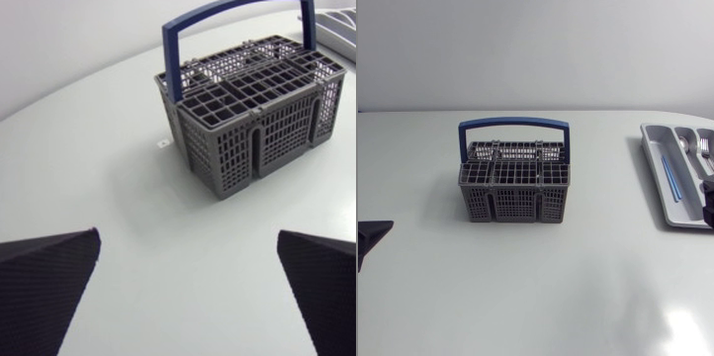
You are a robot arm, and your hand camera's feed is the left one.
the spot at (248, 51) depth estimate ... 369 mm
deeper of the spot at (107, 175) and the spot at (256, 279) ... the spot at (107, 175)
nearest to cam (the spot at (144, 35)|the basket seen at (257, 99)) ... the basket seen at (257, 99)
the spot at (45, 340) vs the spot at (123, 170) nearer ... the spot at (45, 340)
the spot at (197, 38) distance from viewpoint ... 711 mm
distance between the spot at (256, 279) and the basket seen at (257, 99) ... 197 mm
